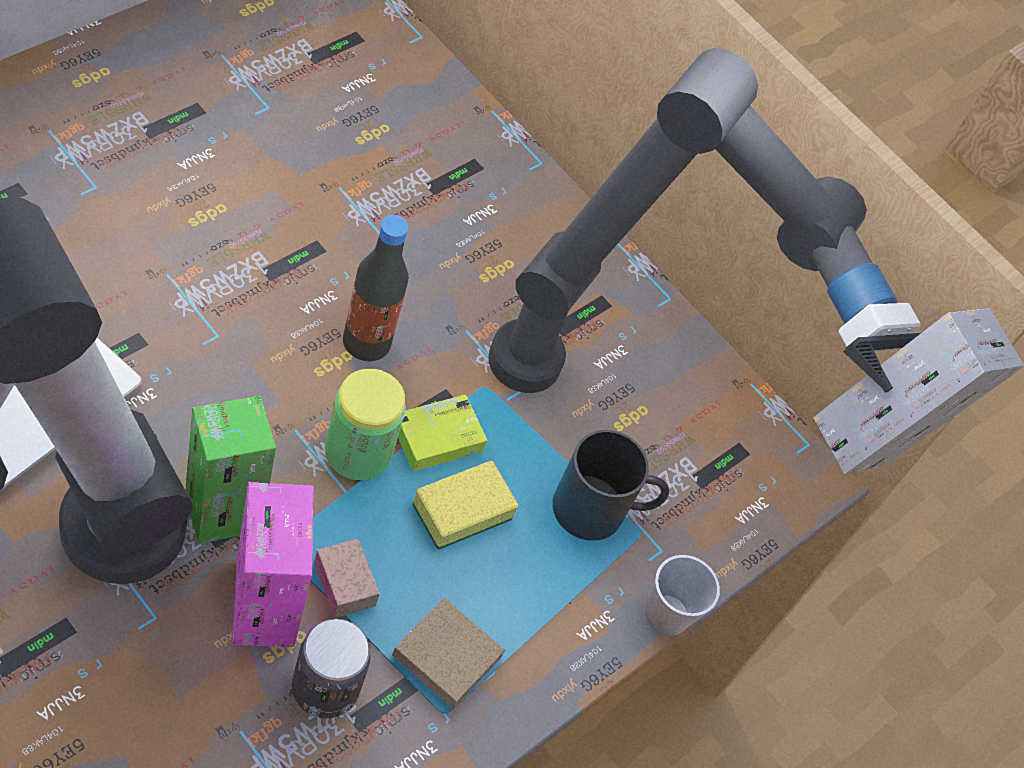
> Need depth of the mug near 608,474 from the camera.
roughly 1.93 metres
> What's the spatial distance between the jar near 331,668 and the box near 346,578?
roughly 0.15 metres
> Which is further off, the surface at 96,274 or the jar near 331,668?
the surface at 96,274
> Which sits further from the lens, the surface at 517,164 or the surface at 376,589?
the surface at 517,164
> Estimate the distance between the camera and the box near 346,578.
roughly 1.77 metres
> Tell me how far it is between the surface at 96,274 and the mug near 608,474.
roughly 0.66 metres
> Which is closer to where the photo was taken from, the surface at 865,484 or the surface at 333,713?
the surface at 333,713
